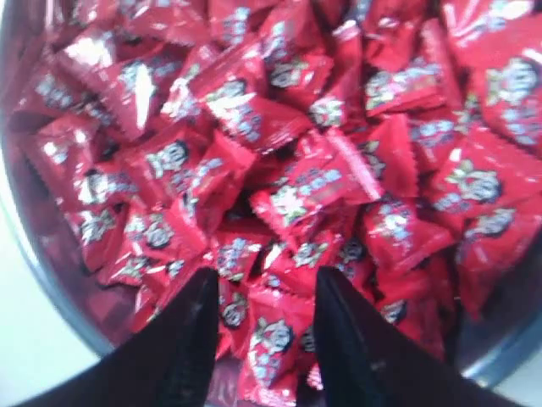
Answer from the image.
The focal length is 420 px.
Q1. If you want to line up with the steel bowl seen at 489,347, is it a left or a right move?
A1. Right

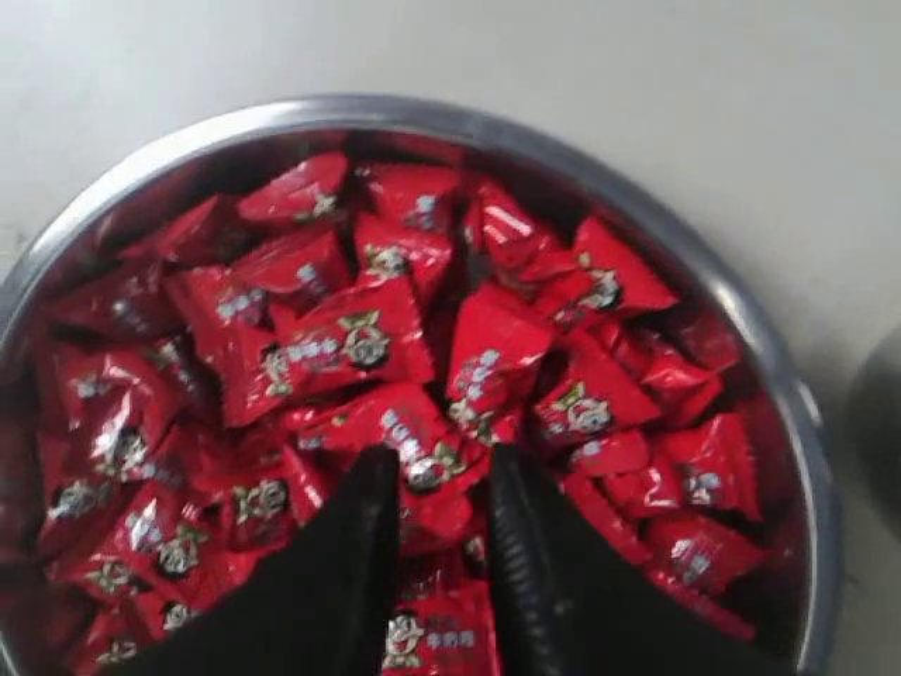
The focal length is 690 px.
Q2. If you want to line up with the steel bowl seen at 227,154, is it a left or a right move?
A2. Left

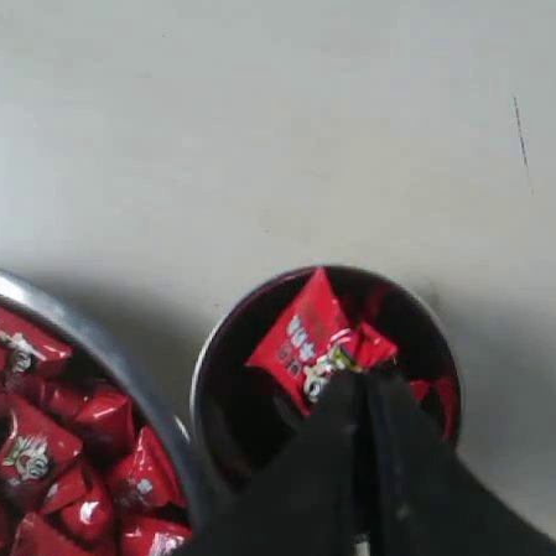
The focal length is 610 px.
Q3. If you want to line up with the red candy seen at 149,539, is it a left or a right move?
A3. Left

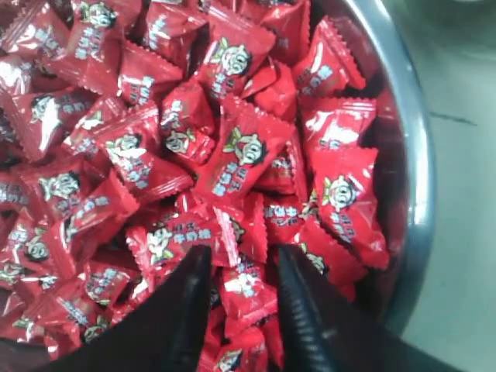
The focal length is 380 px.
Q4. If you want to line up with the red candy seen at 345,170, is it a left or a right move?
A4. Right

